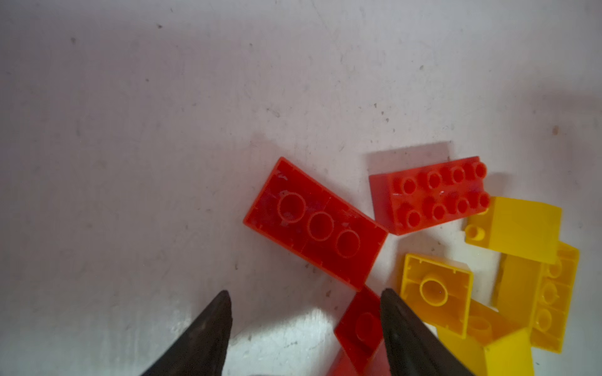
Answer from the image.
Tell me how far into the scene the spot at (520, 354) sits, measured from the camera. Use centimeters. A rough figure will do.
about 11 cm

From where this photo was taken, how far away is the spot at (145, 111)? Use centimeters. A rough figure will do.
about 10 cm

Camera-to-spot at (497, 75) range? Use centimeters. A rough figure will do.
about 15 cm

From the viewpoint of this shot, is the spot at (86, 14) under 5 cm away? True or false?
false

